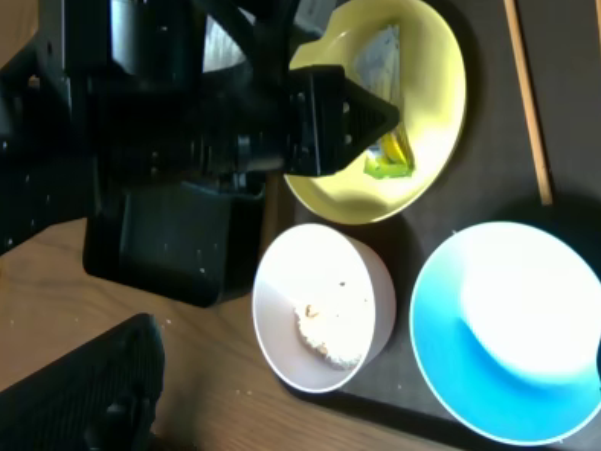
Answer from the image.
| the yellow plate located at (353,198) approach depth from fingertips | 28.6cm |
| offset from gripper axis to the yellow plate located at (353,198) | Left by 1.6cm, down by 11.4cm |
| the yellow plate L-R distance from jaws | Left by 1.6cm |
